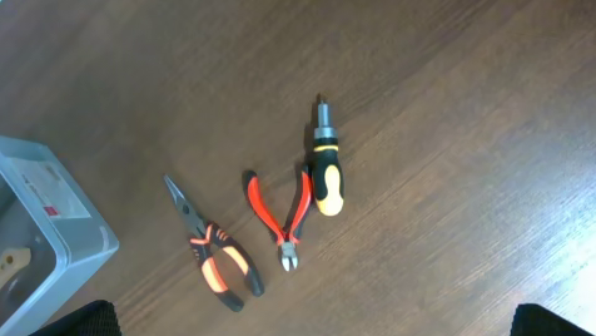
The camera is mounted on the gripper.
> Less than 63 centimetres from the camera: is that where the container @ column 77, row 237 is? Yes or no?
yes
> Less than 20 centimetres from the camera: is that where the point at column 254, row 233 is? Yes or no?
no
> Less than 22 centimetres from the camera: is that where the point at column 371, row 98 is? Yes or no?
no
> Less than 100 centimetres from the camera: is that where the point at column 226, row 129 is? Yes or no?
yes
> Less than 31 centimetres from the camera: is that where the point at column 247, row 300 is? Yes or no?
no
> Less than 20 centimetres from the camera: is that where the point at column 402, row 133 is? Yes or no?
no
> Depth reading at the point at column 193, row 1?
about 46.3 centimetres
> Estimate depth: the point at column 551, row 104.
about 37.2 centimetres
